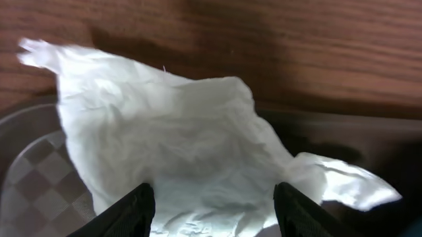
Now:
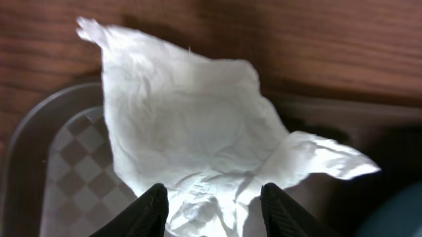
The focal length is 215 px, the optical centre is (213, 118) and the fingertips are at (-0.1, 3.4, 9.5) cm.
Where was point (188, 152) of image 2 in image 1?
[174, 188]
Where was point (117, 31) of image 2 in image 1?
[73, 53]
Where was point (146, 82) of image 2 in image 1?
[115, 111]
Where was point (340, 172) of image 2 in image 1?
[355, 199]
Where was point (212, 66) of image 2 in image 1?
[195, 86]
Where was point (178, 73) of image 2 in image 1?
[154, 97]
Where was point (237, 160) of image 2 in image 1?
[234, 193]
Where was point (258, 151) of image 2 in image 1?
[257, 180]
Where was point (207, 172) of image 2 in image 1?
[199, 209]
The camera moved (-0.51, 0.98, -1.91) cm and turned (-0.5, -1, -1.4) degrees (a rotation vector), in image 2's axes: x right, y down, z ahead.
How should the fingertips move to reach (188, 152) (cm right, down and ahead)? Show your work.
Same point in image 1: (174, 188)
Lens distortion: small
With the camera's turn undone = (174, 188) rotated by (0.5, 1, 1.4) degrees = (176, 185)
Shift in y = 185 - 152 = 33 px
Pixels from centre = 185 - 118 = 67 px
Depth = (focal length * move down - pixels from centre * move ahead) / shift = (215 * 0.98 - 67 * (-1.91)) / 33 = (210.7 - (-127.97)) / 33 = 338.67 / 33 = 10.3 cm
Right of the camera = (x - centre x) * depth / focal length = (188 - 213) * 10.3 / 215 = -1.2 cm
Down from the camera = (y - centre y) * depth / focal length = (152 - 118) * 10.3 / 215 = 1.6 cm
From the fingertips = (right, down, depth) - fingertips = (-1.2, 1.6, 10.3) - (-0.1, 3.4, 9.5) = (-1.1, -1.8, 0.8) cm
If I closed now, would that point be between the fingertips? maybe
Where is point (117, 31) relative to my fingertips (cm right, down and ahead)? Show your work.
Same point in image 1: (73, 53)
Lens distortion: small
With the camera's turn undone = (73, 53) rotated by (0.5, 1, 1.4) degrees = (80, 48)
Shift in x = 80 - 117 = -37 px
Pixels from centre = 80 - 213 = -133 px
Depth = (focal length * move right - pixels from centre * move ahead) / shift = (215 * (-0.51) - (-133) * (-1.91)) / (-37) = (-109.65 - 254.03) / (-37) = -363.68 / (-37) = 9.8 cm
Right of the camera = (x - centre x) * depth / focal length = (117 - 213) * 9.8 / 215 = -4.4 cm
Down from the camera = (y - centre y) * depth / focal length = (31 - 118) * 9.8 / 215 = -4.0 cm
From the fingertips = (right, down, depth) - fingertips = (-4.4, -4.0, 9.8) - (-0.1, 3.4, 9.5) = (-4.3, -7.4, 0.3) cm
If I closed now, would that point be between the fingertips? no
